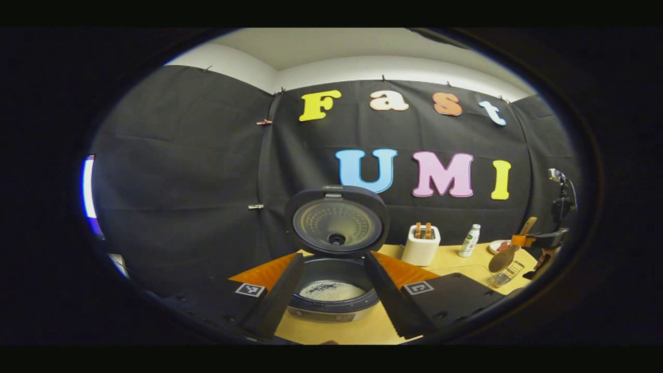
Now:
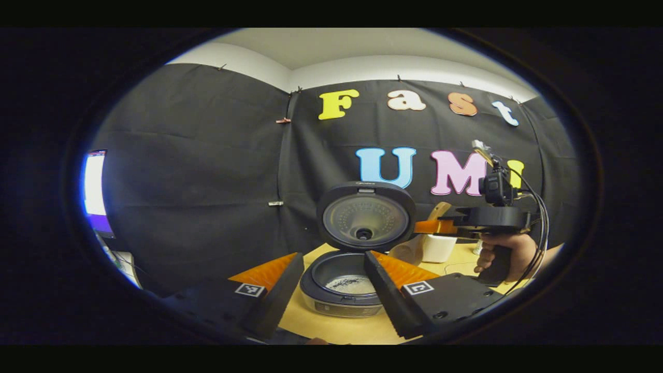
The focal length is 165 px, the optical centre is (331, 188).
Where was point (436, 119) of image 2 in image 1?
[419, 120]
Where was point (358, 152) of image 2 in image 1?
[338, 154]
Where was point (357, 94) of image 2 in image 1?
[339, 95]
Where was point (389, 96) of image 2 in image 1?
[372, 97]
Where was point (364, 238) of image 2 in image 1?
[337, 243]
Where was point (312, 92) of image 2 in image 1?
[295, 93]
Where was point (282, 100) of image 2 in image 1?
[264, 101]
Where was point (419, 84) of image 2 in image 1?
[403, 84]
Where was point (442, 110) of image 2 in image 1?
[425, 110]
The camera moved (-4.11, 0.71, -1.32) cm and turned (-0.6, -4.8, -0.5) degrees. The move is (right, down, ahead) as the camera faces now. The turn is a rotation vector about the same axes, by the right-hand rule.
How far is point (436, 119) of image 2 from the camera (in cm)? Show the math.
In image 1: (419, 120)
Lens distortion: too large to triangulate
Estimated depth: about 74.2 cm
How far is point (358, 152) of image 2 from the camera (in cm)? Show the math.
In image 1: (338, 154)
Lens distortion: small
Corrected for the turn = (338, 154) rotated by (0.6, 4.8, 0.5) degrees = (352, 152)
Shift in x = 352 - 358 = -6 px, too small to triangulate
Estimated depth: about 93.4 cm
